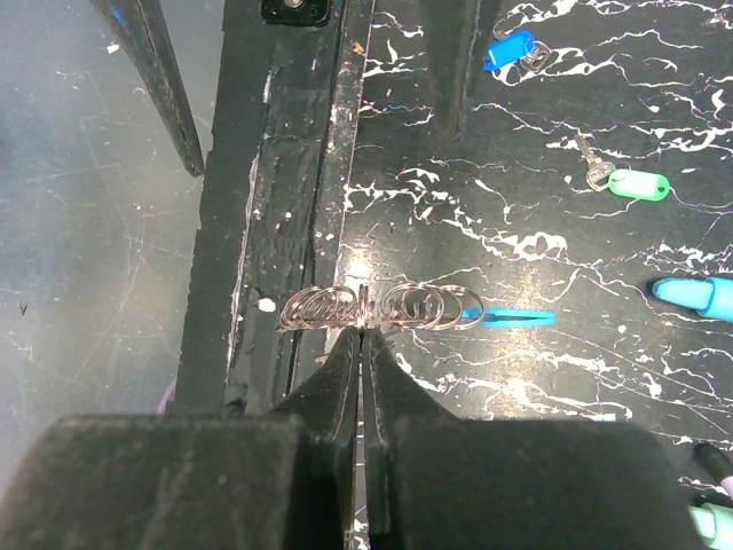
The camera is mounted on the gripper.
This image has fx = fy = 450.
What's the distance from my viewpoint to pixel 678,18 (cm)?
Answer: 37.6 centimetres
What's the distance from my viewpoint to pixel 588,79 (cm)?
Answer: 38.9 centimetres
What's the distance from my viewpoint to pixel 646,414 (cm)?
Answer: 37.5 centimetres
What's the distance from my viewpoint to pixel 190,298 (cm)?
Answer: 45.8 centimetres
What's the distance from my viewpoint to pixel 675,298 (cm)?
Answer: 35.3 centimetres
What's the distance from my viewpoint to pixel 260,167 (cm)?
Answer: 44.8 centimetres
